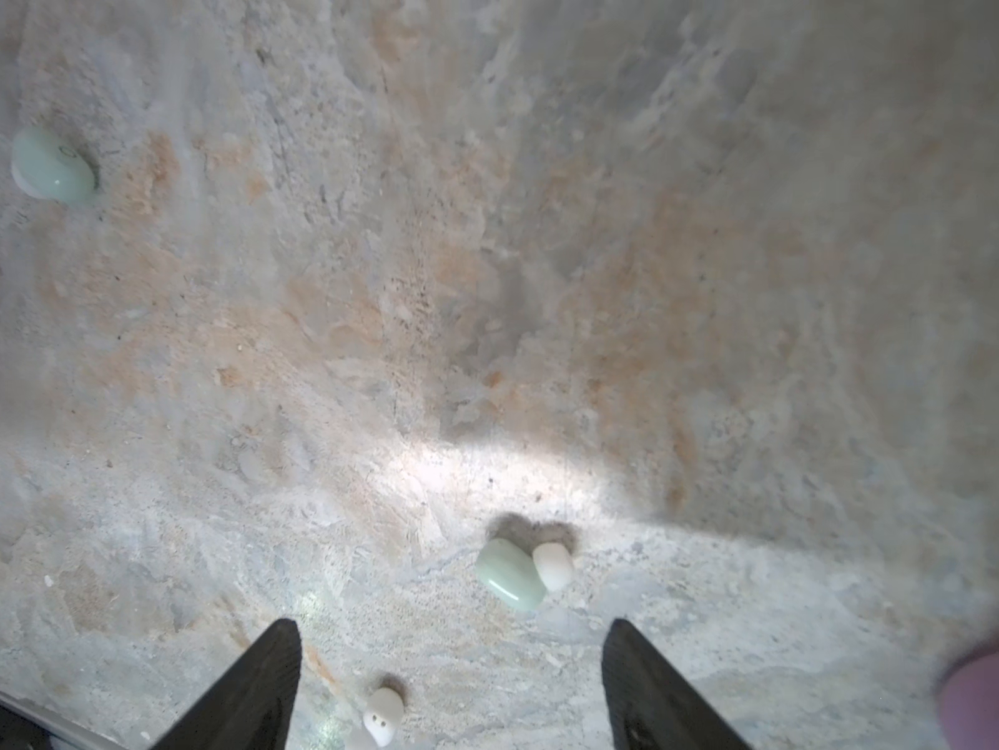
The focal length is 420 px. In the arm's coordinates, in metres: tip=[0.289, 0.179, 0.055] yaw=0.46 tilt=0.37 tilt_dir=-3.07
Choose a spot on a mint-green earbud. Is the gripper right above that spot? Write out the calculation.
Mint-green earbud: at (507, 575)
Where the gripper would land: (483, 532)
Error right in the image ≈ 0.009 m
Error up in the image ≈ -0.010 m
Image right, in the arm's axes = (cos(yaw), sin(yaw)) = (cos(0.46), sin(0.46)) = (0.896, 0.444)
Image up, in the arm's axes = (-sin(yaw), cos(yaw)) = (-0.444, 0.896)
Move = error right * image right + error up * image up = 0.009 * (0.896, 0.444) + (-0.010) * (-0.444, 0.896) = (0.013, -0.005) m
Goal = tip + move = (0.289, 0.179) + (0.013, -0.005) = (0.302, 0.174) m
Distance to move = sqrt(0.013^2 + (-0.005)^2) = 0.014 m
Lined up (within 0.02 m)? 0.014 < 0.02, so yes
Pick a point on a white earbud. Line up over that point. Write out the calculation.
White earbud: at (382, 714)
Where the gripper would land: (483, 532)
Error right in the image ≈ -0.036 m
Error up in the image ≈ -0.082 m
Image right, in the arm's axes = (cos(yaw), sin(yaw)) = (cos(0.46), sin(0.46)) = (0.896, 0.444)
Image up, in the arm's axes = (-sin(yaw), cos(yaw)) = (-0.444, 0.896)
Move = error right * image right + error up * image up = -0.036 * (0.896, 0.444) + (-0.082) * (-0.444, 0.896) = (0.004, -0.089) m
Goal = tip + move = (0.289, 0.179) + (0.004, -0.089) = (0.293, 0.090) m
Distance to move = sqrt(0.004^2 + (-0.089)^2) = 0.089 m
Lined up to begin with (within 0.02 m)? 0.089 >= 0.02, so no
